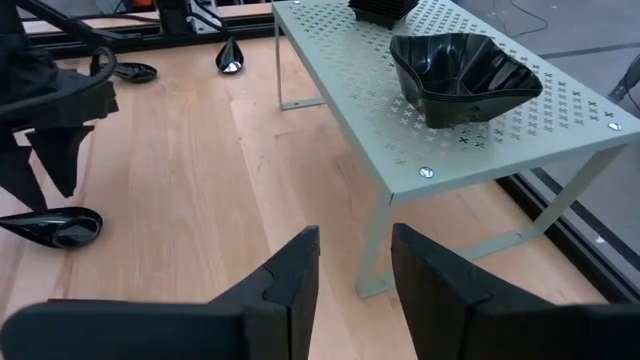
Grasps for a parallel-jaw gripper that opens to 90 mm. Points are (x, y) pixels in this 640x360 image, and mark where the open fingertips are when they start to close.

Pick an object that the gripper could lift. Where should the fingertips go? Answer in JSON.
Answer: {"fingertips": [[211, 57], [253, 60]]}

